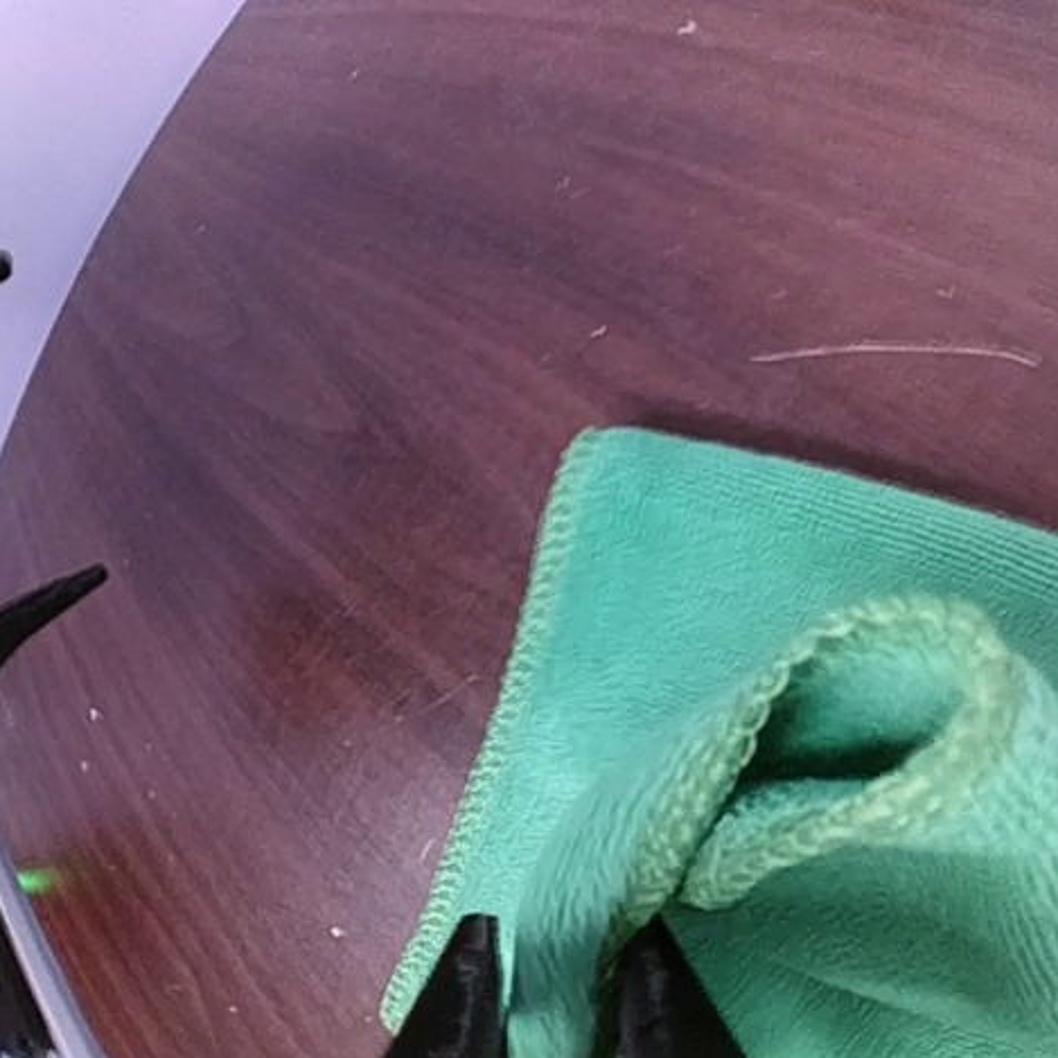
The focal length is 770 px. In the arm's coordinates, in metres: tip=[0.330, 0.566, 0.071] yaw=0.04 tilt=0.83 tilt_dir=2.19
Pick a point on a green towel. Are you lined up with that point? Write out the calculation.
Green towel: at (901, 675)
Where the gripper would land if lowered straight down: (560, 946)
Gap right in the image ~ 0.043 m
Gap up in the image ~ 0.035 m
Image right, in the arm's axes = (cos(yaw), sin(yaw)) = (cos(0.04), sin(0.04)) = (0.999, 0.040)
Image up, in the arm's axes = (-sin(yaw), cos(yaw)) = (-0.040, 0.999)
Move = gap right * image right + gap up * image up = 0.043 * (0.999, 0.040) + 0.035 * (-0.040, 0.999) = (0.042, 0.037) m
Target = tip + move = (0.330, 0.566) + (0.042, 0.037) = (0.372, 0.603) m
Distance to move = sqrt(0.042**2 + 0.037**2) = 0.056 m
Lined up (within 0.02 m)? 0.056 >= 0.02, so no
